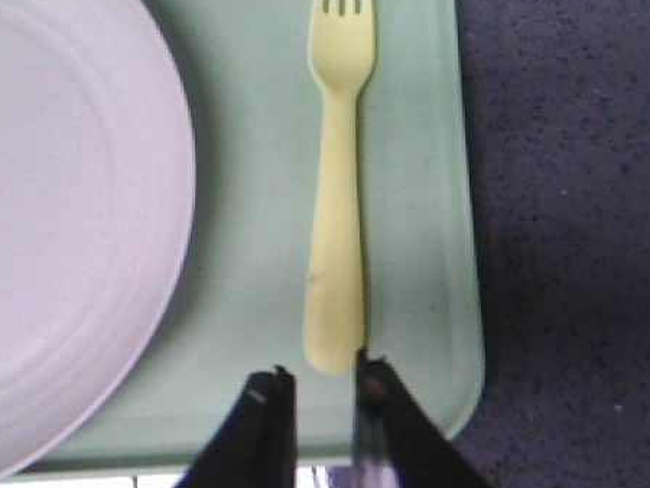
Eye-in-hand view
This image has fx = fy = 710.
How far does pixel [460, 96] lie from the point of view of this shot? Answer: Pixel [460, 96] sits about 10.4 inches away.
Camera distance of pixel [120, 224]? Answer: It's roughly 10.5 inches from the lens.
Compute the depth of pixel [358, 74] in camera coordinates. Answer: 10.5 inches, roughly.
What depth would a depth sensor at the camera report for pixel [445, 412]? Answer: 10.0 inches or so.
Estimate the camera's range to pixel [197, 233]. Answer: 10.6 inches, roughly.
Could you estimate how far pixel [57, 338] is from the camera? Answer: Roughly 10.4 inches.
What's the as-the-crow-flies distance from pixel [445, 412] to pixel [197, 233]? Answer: Approximately 4.4 inches.
